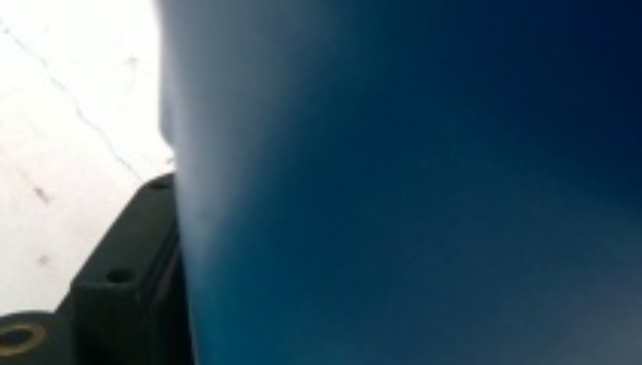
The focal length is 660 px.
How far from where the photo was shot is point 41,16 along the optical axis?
0.797ft

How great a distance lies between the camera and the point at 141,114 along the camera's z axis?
217mm

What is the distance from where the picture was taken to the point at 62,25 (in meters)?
0.241

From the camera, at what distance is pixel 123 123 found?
21.3 centimetres

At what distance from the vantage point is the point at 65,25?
0.241 meters

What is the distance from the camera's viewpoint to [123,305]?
0.073 metres

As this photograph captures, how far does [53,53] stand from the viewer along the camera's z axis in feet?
0.758

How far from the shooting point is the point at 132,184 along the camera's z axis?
198 millimetres

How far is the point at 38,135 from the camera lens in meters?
0.206
